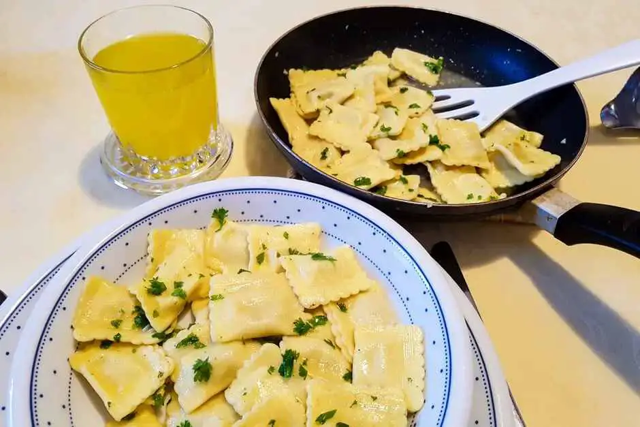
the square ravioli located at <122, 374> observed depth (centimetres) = 36.2
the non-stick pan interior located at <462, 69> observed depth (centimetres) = 53.1
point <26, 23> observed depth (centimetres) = 57.1
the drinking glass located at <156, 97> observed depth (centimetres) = 43.7
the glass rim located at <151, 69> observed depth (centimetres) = 44.1
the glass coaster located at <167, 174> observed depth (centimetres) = 47.0
